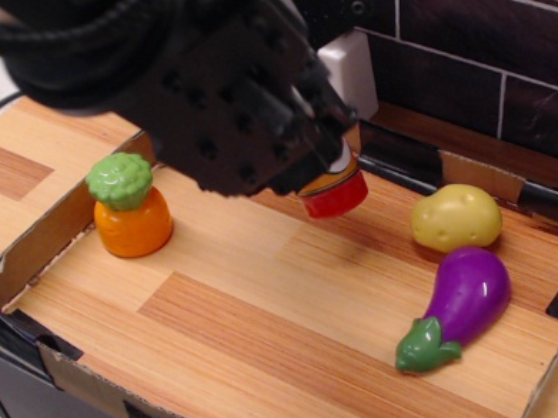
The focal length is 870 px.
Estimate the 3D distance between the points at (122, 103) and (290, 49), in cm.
4.6
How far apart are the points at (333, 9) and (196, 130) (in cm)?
15.5
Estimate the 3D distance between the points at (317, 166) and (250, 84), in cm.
8.3
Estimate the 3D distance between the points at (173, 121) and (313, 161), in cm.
9.1
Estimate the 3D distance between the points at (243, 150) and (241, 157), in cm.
0.3
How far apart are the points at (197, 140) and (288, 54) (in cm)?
3.3
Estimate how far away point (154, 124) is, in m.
0.207
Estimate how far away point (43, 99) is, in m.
0.186
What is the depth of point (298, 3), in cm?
35.4
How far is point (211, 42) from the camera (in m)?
0.193
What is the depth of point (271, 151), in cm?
24.7
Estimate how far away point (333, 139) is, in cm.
29.6
